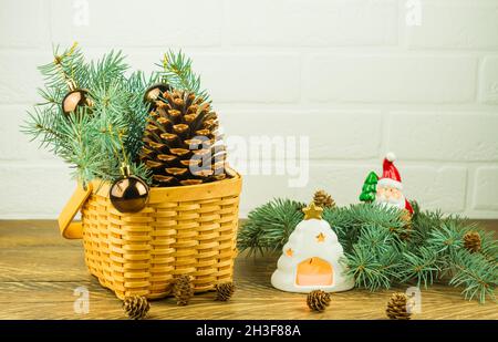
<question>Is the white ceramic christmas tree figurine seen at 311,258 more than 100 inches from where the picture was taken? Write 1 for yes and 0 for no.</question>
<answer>0</answer>
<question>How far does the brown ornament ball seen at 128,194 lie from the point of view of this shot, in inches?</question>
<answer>42.2 inches</answer>
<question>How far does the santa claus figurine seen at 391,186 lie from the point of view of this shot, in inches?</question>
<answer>49.8 inches</answer>
